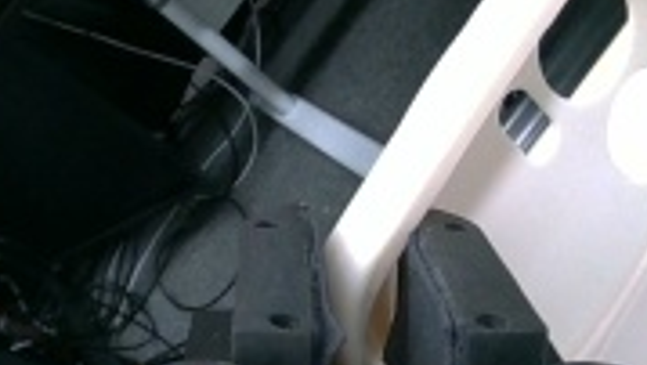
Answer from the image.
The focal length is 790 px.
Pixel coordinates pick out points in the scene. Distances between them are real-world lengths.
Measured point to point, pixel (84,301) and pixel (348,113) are 76.5cm apart.
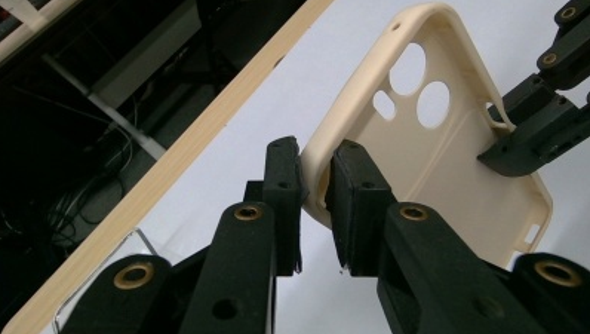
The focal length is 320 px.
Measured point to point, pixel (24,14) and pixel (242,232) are 134.6cm apart.
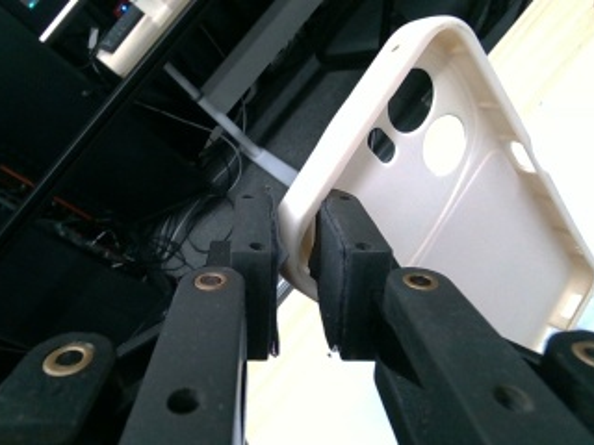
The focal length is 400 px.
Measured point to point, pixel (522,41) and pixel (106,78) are 126.1cm apart.
